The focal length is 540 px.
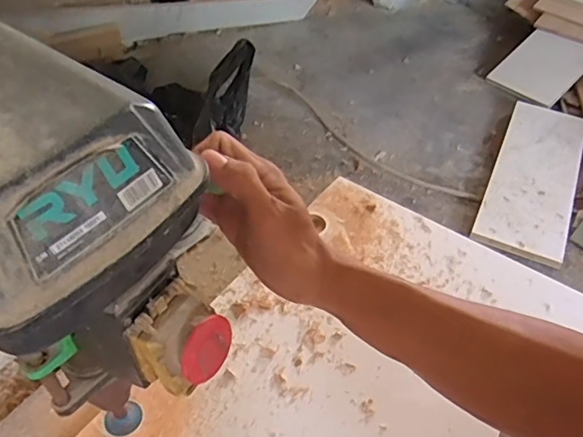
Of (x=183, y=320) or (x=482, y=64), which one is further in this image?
(x=482, y=64)

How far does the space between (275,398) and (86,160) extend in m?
0.356

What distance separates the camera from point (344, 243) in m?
0.683

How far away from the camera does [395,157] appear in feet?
3.869

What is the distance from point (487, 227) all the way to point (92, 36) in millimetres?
1014

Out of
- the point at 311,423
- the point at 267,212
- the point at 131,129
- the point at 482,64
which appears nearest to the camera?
the point at 131,129

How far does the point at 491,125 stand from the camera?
4.069ft

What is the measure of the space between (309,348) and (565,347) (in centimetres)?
28.8

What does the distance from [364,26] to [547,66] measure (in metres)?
0.545

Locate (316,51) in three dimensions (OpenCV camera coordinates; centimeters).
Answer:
(6.7, -44.5, 144.6)

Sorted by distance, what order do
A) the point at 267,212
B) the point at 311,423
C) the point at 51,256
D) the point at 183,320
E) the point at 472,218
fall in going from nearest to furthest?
the point at 51,256, the point at 183,320, the point at 267,212, the point at 311,423, the point at 472,218

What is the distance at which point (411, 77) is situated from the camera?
1410 mm

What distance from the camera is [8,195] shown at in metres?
0.242

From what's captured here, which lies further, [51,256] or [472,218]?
[472,218]

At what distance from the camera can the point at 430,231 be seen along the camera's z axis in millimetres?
698

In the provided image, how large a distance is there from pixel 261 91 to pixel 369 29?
1.547 feet

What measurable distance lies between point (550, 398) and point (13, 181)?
328 millimetres

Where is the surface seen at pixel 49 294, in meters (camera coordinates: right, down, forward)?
(-0.111, 0.035, 0.254)

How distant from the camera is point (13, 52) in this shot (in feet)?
1.020

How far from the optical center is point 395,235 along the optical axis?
27.32 inches

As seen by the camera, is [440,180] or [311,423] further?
[440,180]

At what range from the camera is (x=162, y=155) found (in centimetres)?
29.4

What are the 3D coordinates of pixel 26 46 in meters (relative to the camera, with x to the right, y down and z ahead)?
(-0.150, -0.098, 0.315)
